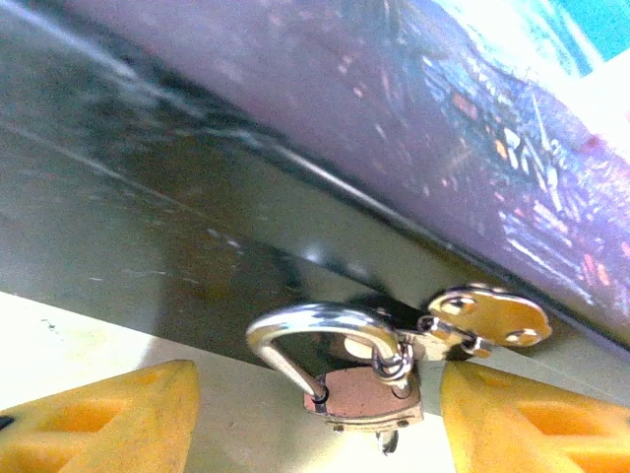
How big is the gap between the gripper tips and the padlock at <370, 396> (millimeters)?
15 millimeters.
